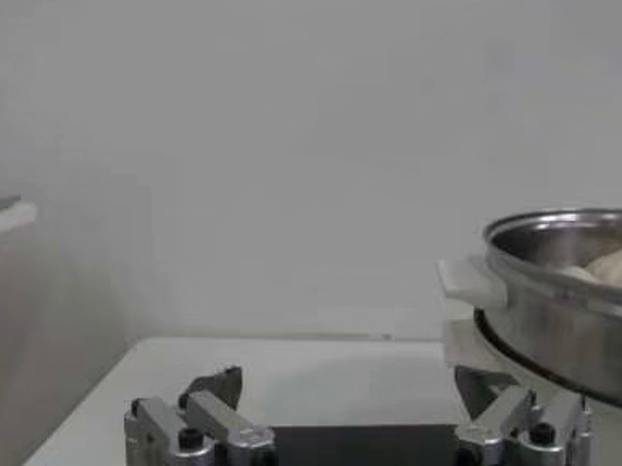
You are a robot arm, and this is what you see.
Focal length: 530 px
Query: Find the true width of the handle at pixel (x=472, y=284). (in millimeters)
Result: The handle at pixel (x=472, y=284): about 44 mm.
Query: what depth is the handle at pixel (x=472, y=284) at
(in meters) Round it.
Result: About 0.39 m from the camera.
